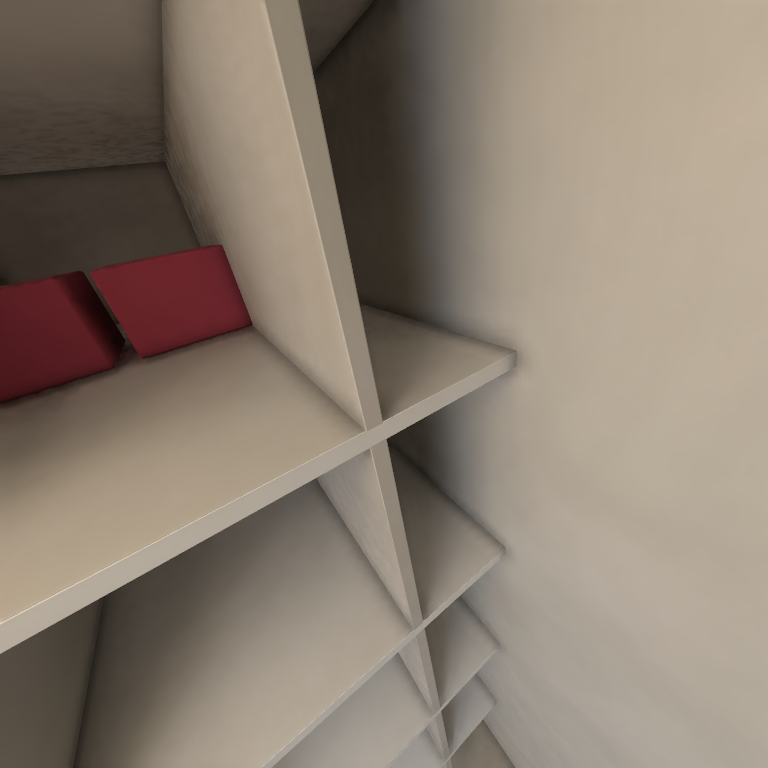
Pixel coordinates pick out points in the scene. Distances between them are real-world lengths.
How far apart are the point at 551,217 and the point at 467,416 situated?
386 millimetres

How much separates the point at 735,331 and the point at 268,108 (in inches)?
16.97

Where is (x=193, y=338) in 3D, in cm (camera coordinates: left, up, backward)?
(46.7, 11.2, -76.1)

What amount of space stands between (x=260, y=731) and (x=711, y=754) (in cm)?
69.8

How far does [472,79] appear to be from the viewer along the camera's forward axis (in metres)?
0.370

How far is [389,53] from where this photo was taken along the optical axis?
45.3 centimetres

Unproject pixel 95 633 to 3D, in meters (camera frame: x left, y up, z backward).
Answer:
(0.644, -0.557, -0.692)

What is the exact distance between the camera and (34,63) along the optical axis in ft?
1.445

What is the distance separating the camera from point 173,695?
57.9cm

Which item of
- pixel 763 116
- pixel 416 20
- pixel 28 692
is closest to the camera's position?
pixel 763 116

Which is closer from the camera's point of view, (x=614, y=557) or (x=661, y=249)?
(x=661, y=249)

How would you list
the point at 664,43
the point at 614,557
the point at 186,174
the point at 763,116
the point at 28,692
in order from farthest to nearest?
1. the point at 186,174
2. the point at 28,692
3. the point at 614,557
4. the point at 664,43
5. the point at 763,116

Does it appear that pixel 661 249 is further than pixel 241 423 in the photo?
No

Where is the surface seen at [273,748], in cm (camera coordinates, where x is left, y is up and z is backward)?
(17.8, -58.7, -50.0)

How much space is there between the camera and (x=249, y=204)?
1.305ft

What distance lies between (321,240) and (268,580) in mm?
790

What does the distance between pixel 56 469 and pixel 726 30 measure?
0.763 m

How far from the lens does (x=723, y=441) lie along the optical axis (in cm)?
30.5

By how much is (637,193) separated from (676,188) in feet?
0.093

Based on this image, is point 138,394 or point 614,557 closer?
point 614,557

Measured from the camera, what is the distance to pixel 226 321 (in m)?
0.787

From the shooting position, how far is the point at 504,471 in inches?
24.06

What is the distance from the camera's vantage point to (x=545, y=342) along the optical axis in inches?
16.74
